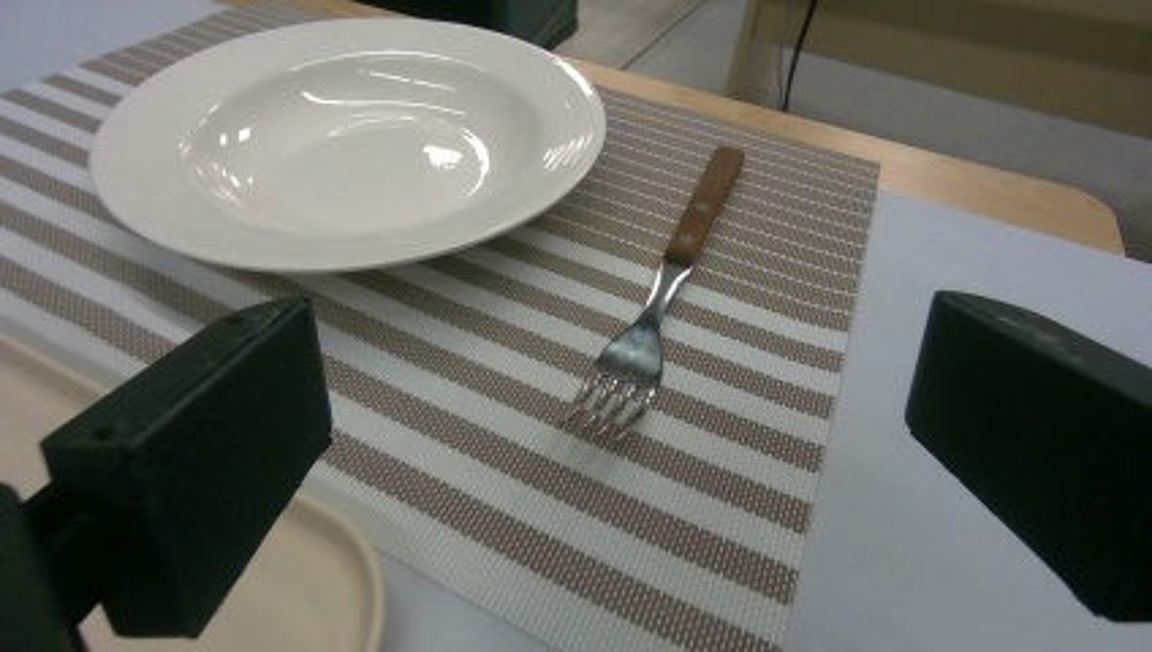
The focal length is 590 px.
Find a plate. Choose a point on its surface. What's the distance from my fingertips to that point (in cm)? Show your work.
Where the fingertips would meet: pixel (621, 360), depth ≈ 11.2 cm
Plate: pixel (338, 145), depth ≈ 29.8 cm
Ahead = object depth − fingertip depth = 29.8 − 11.2 = 18.6 cm
Right of the fingertips ≈ -12.9 cm
Down from the fingertips ≈ -9.8 cm
Straight-line distance = √(ahead² + right² + down²) = √(18.6² + (-12.9)² + (-9.8)²) = 24.7 cm
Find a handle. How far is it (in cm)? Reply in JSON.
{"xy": [718, 180], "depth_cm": 28.8}
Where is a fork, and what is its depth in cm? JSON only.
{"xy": [620, 384], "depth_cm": 21.2}
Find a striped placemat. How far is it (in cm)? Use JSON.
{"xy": [626, 544], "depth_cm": 17.2}
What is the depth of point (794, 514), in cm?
18.1
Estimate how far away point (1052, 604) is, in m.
0.166
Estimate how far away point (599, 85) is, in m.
0.379
